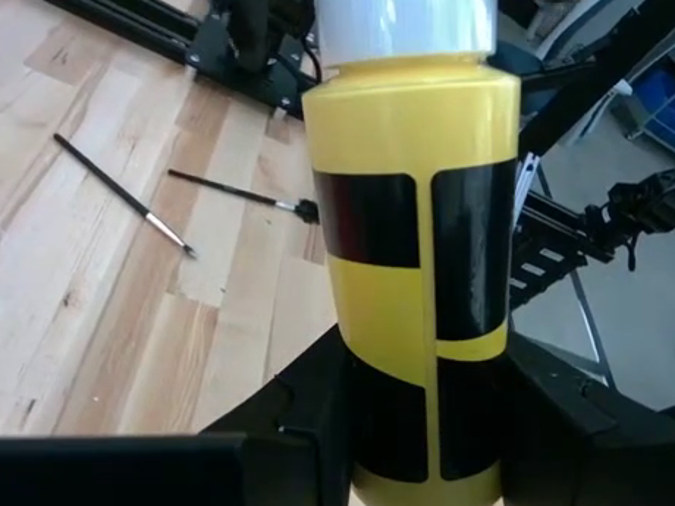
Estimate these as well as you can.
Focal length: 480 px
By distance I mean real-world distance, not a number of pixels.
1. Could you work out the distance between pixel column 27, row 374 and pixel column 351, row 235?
I get 12.2 inches.
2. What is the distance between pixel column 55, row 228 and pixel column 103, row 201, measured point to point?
Approximately 1.8 inches.
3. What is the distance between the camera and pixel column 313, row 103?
Around 3.0 inches.
